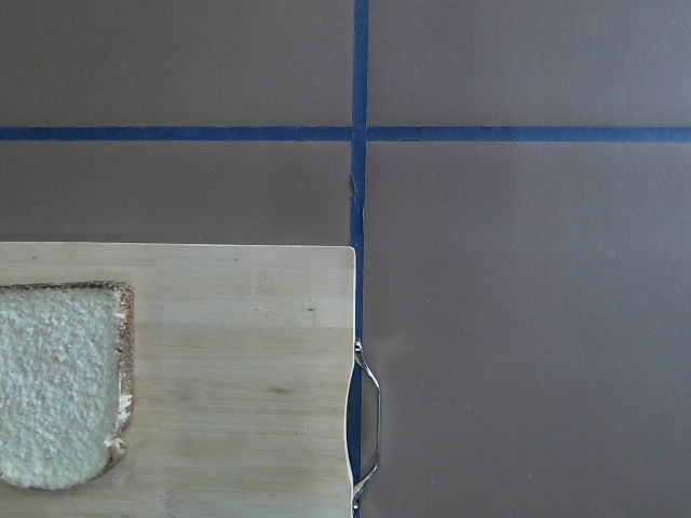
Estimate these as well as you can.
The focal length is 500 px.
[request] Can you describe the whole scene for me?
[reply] A slice of bread with a brown crust lies on a pale wooden board at the lower left. The board sits on a plain grey-brown surface marked with crossing strips of blue tape.
[request] What distance separates the metal handle at (x=369, y=426) from the camera?
[reply] 35.0 centimetres
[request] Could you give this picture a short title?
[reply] Bread on a Wooden Board
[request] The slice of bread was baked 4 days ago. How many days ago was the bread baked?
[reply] The bread was baked 4 days ago.
[request] How far is the point at (x=656, y=151) from me, looking through this camera?
[reply] 34.5 centimetres
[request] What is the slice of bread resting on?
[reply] A light wooden board
